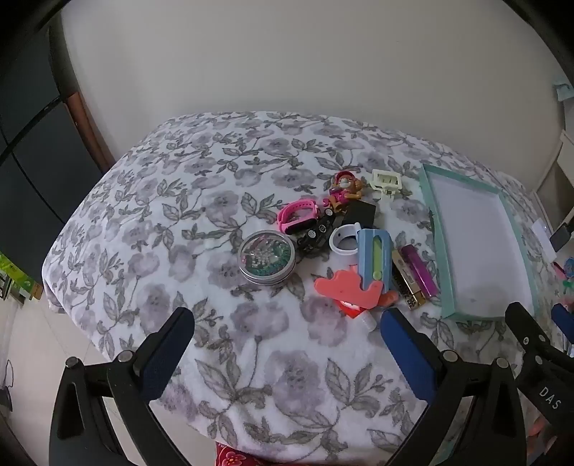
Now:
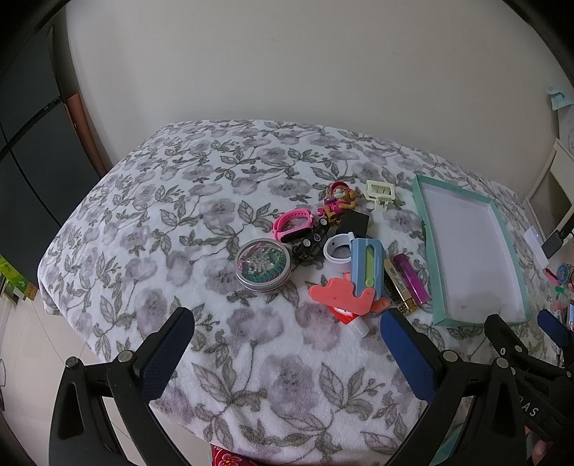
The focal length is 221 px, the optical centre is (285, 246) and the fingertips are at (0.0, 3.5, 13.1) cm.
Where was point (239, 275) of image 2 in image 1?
[243, 268]
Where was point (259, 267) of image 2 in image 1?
[263, 260]
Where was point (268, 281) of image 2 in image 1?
[273, 275]
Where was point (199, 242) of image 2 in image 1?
[202, 236]
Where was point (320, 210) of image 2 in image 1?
[325, 200]
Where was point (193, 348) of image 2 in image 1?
[196, 344]
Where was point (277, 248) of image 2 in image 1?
[282, 240]
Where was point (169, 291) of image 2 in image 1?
[172, 286]
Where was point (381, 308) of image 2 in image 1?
[389, 302]
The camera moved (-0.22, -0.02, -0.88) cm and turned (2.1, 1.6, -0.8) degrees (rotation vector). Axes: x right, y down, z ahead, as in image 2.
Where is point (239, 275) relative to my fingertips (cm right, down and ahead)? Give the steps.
In image 1: (243, 268)
Lens distortion: small
Without the rotation = (243, 268) rotated by (-2.1, -1.6, 0.8) degrees = (236, 276)
Parallax in x = 236 - 239 = -3 px, too small to triangulate
Depth by eye: about 25.5 cm
Right of the camera = (x - centre x) * depth / focal length = (239 - 285) * 25.5 / 221 = -5.3 cm
Down from the camera = (y - centre y) * depth / focal length = (275 - 246) * 25.5 / 221 = 3.3 cm
Offset = (right, down, depth) - fingertips = (-5.3, 3.3, 25.5) - (0.0, 3.5, 13.1) = (-5.3, -0.2, 12.4) cm
Is that point where the fingertips would close? no
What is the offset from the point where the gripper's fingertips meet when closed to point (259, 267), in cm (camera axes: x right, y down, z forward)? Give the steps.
In image 1: (263, 260)
Lens distortion: small
Without the rotation = (263, 260) rotated by (-2.1, -1.6, 0.8) degrees = (256, 268)
Parallax in x = 256 - 259 = -3 px, too small to triangulate
Depth by eye: about 26.7 cm
Right of the camera = (x - centre x) * depth / focal length = (259 - 285) * 26.7 / 221 = -3.1 cm
Down from the camera = (y - centre y) * depth / focal length = (267 - 246) * 26.7 / 221 = 2.5 cm
Offset = (right, down, depth) - fingertips = (-3.1, 2.5, 26.7) - (0.0, 3.5, 13.1) = (-3.1, -1.0, 13.6) cm
Is that point where the fingertips would close? no
